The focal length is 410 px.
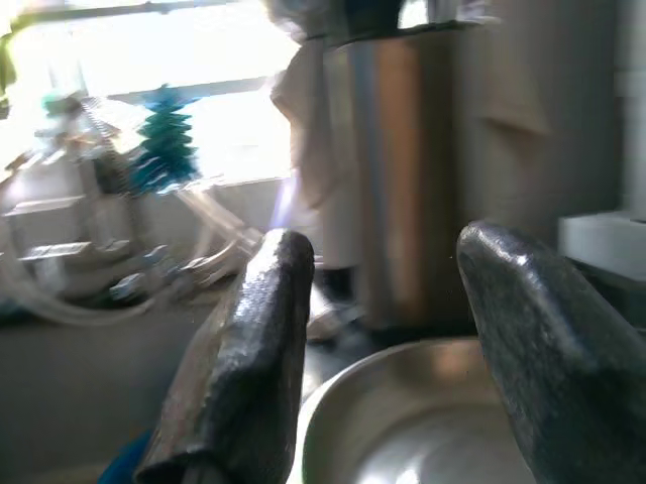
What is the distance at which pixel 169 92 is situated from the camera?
34.9cm

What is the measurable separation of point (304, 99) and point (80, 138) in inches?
11.27

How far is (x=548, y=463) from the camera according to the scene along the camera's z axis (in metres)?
0.061

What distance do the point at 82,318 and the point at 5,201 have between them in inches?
6.83

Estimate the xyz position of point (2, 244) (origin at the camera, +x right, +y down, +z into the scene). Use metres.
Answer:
(-0.372, 0.013, 0.472)

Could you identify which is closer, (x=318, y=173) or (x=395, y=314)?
(x=395, y=314)

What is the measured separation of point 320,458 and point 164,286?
0.672 ft

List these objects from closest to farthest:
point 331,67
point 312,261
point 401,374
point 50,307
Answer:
1. point 312,261
2. point 401,374
3. point 331,67
4. point 50,307

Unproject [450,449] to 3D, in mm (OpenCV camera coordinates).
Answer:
(70, 112, 205)

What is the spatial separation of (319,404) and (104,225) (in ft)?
1.274

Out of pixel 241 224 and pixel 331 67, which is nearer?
pixel 331 67

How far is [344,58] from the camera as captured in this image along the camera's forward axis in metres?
0.294

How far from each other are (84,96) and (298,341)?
1.348 ft

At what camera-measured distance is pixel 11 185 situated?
0.481 meters

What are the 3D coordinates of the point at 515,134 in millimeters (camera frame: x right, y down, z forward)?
(203, -102, 403)

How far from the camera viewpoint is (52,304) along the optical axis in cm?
45.5

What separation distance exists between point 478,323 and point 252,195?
44.5 cm

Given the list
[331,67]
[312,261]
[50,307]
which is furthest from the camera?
[50,307]

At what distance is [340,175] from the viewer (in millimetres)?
322

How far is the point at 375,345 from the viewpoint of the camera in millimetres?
309

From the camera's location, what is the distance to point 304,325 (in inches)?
2.91

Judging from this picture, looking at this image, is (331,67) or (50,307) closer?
(331,67)

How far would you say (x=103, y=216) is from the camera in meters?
0.483
